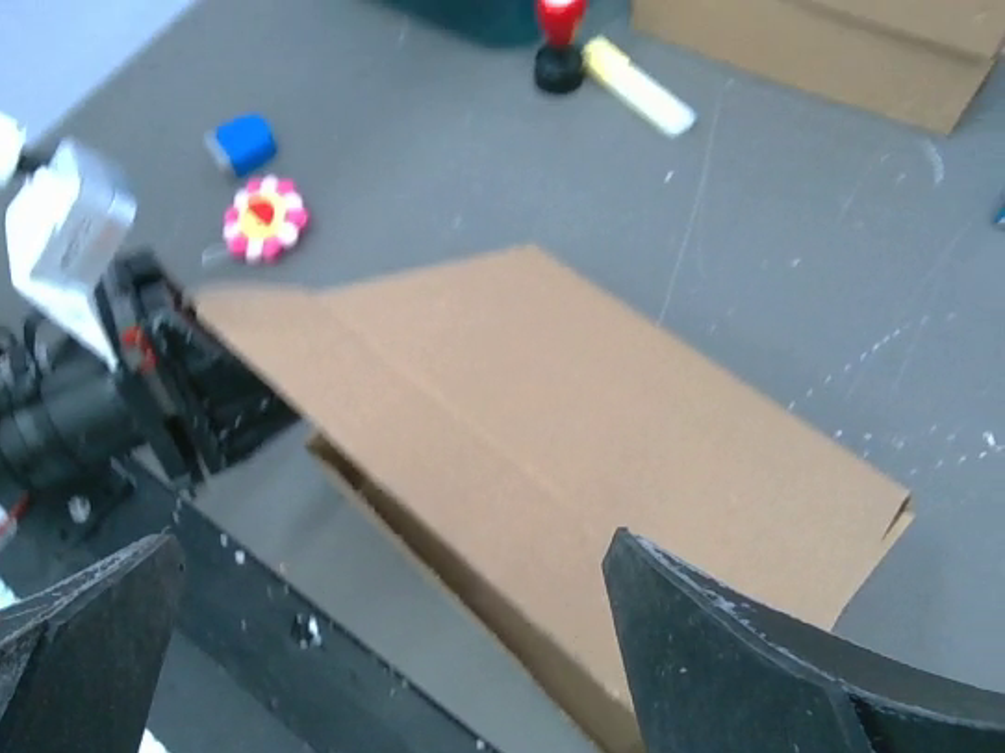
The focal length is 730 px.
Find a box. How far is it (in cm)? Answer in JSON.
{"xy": [496, 407], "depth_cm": 31.3}
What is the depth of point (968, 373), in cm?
43.7
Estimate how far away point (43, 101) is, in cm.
69.3
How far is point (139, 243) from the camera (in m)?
0.597
